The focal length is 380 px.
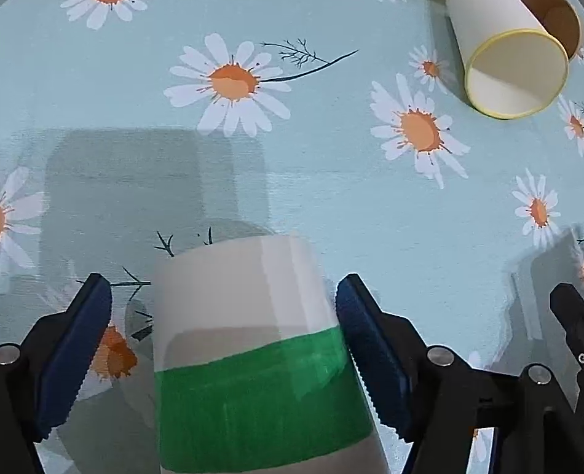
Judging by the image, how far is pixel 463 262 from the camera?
184 mm

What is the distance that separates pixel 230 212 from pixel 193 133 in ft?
0.132

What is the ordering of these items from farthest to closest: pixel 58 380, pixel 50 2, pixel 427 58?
pixel 427 58
pixel 50 2
pixel 58 380

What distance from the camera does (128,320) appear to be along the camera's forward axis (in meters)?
0.134

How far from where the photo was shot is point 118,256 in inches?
5.45

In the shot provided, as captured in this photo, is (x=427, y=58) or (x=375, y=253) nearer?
(x=375, y=253)

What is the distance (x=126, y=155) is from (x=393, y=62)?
0.162m

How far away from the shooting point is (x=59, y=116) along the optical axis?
143 mm

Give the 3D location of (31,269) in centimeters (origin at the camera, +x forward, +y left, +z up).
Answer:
(12.6, 10.3, -1.7)

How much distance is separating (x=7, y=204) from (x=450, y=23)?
1.013 ft

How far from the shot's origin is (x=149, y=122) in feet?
0.509

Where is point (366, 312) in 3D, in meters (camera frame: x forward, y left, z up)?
(0.102, -0.021, -0.021)

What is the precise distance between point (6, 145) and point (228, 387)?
145 millimetres

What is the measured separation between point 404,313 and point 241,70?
14.1cm

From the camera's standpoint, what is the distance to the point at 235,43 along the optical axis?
179 mm

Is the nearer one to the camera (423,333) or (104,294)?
(104,294)

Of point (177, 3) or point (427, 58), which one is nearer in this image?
point (177, 3)

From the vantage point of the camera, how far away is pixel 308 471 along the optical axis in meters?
0.074

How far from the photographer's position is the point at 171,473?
0.078 m

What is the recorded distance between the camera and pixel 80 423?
0.118 metres

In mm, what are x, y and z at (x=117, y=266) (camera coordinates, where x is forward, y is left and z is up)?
(137, 67, -13)

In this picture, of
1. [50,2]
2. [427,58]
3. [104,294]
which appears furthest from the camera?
[427,58]

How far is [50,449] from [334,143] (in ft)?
0.610
